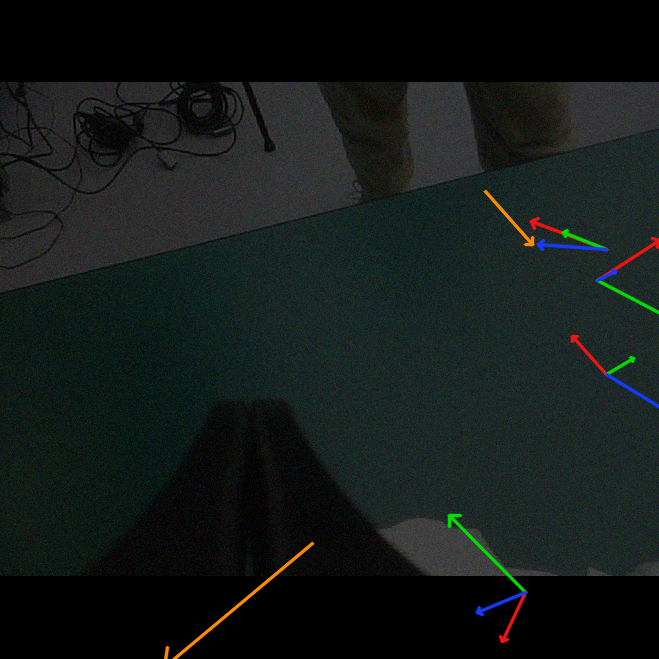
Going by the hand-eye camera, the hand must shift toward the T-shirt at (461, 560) down.
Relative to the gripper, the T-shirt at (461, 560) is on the right.
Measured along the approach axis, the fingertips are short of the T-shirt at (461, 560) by 23.1 cm.
